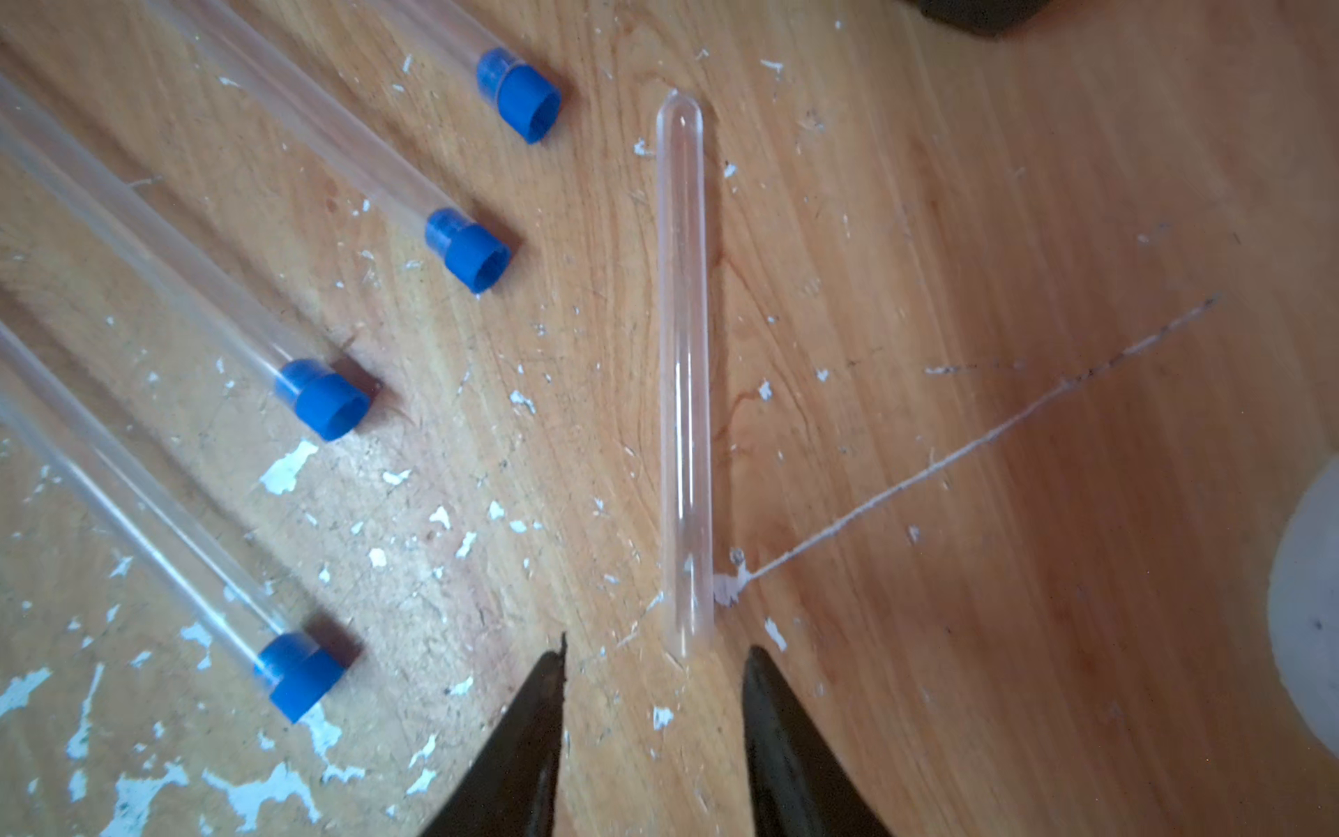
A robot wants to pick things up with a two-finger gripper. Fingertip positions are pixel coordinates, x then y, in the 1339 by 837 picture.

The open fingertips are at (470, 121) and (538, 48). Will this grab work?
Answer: Yes

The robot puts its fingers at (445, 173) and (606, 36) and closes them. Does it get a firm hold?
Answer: Yes

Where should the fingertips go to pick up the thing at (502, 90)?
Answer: [[469, 141], [555, 45]]

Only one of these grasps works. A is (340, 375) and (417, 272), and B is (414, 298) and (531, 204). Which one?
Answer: B

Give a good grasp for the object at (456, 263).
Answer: [[427, 297], [514, 202]]

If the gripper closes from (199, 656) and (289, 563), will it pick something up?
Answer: No

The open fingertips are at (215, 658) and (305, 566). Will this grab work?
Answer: No

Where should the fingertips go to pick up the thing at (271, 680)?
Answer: [[264, 702], [354, 620]]

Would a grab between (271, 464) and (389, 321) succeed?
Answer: Yes

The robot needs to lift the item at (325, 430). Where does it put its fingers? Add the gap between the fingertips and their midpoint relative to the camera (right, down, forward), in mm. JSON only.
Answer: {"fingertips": [[292, 445], [370, 342]], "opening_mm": 38, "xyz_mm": [-99, -4, 143]}

